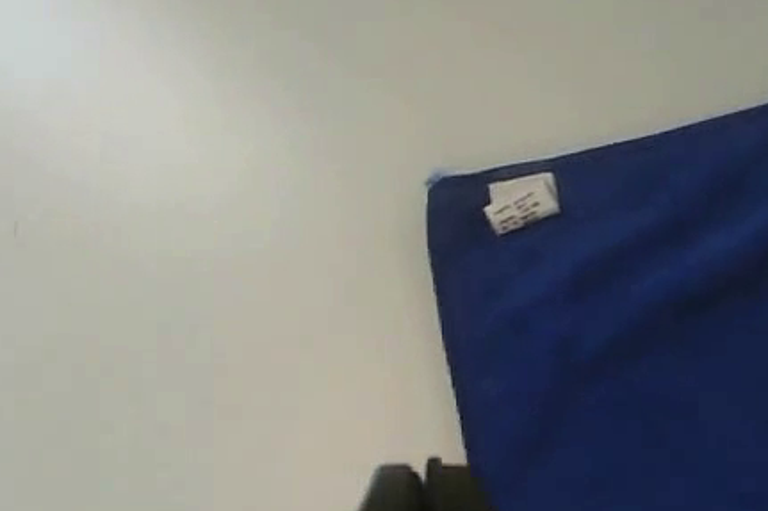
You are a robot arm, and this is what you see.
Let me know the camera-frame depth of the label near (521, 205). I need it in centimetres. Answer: 33.5cm or so.
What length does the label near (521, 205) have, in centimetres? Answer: It comes to about 2.9cm.
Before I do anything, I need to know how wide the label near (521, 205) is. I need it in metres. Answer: Maybe 0.019m.
